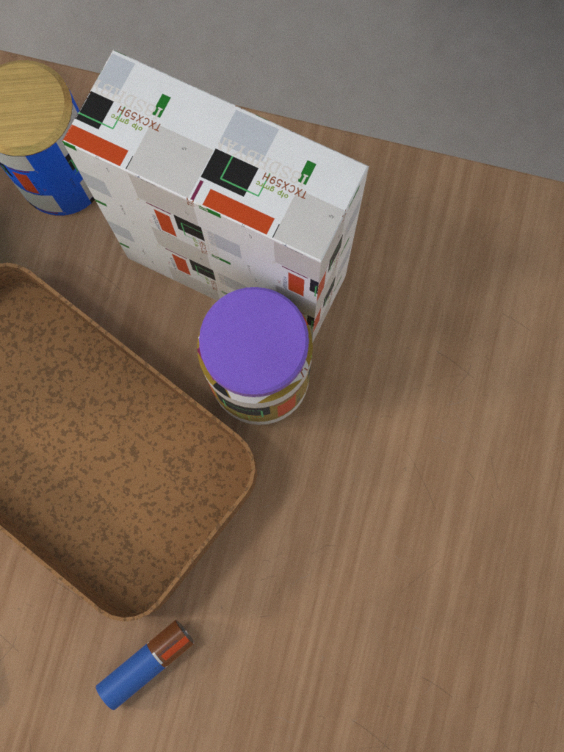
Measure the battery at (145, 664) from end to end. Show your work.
True size ~ 7.2 cm
Edge pixels: (102, 700), (187, 629)
Apparent size = sqrt((187 - 102)**2 + (700 - 629)**2) = 111 px
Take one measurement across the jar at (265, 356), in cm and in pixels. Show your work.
True size ~ 7.1 cm
Edge pixels: (198, 348), (311, 362)
Apparent size = sqrt((311 - 198)**2 + (362 - 348)**2) = 114 px
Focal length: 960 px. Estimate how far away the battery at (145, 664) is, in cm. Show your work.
Distance from the camera = focal length * true size / apparent size = 960 * 7.2 / 111 = 62.3 cm
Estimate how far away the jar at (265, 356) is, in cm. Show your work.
Distance from the camera = focal length * true size / apparent size = 960 * 7.1 / 114 = 59.8 cm
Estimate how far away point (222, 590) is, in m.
0.679
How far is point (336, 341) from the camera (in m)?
0.709
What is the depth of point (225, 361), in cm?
57.2
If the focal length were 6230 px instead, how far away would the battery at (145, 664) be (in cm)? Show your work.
Distance from the camera = focal length * true size / apparent size = 6230 * 7.2 / 111 = 404.1 cm
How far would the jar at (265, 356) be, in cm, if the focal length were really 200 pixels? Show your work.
Distance from the camera = focal length * true size / apparent size = 200 * 7.1 / 114 = 12.5 cm
